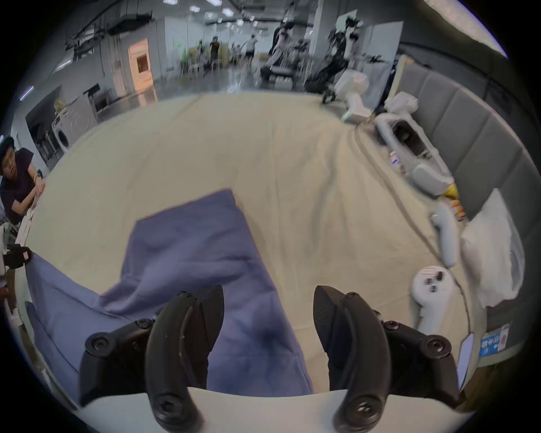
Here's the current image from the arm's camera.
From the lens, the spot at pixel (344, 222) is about 20.3 cm away.
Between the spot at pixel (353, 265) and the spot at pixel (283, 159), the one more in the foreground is the spot at pixel (353, 265).
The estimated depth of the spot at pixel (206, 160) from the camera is 25.0 cm.
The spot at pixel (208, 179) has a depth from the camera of 22.5 cm.
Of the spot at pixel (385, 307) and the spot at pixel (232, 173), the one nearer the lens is the spot at pixel (385, 307).
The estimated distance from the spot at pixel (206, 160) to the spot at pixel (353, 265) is 27.3 cm.
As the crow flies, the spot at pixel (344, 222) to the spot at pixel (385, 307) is 12.6 cm.
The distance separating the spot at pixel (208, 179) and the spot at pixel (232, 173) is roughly 3.7 cm.
